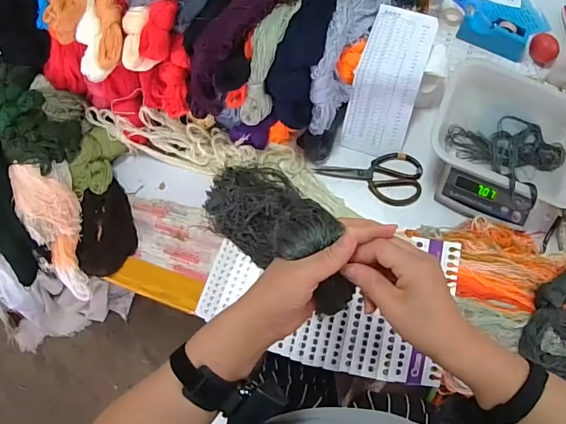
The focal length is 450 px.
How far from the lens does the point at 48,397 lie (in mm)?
1534

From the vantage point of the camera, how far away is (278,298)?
0.370 meters

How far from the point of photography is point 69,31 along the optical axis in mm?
693

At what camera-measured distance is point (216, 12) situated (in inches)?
28.14

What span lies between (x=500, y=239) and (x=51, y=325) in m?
1.449

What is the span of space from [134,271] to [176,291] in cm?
10.0

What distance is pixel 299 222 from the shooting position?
39.3 cm

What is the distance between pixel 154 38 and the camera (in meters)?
0.685

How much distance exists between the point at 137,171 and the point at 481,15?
31.60 inches

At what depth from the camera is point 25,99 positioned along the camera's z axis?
76.6 centimetres

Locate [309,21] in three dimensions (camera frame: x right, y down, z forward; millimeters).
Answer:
(40, -316, 705)

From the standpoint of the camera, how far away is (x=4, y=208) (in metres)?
0.822

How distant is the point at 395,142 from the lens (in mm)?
831

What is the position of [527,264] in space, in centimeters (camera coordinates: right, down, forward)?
(43.3, 9.9, 72.0)

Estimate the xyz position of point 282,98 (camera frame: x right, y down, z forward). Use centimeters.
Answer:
(-0.2, -19.0, 74.8)
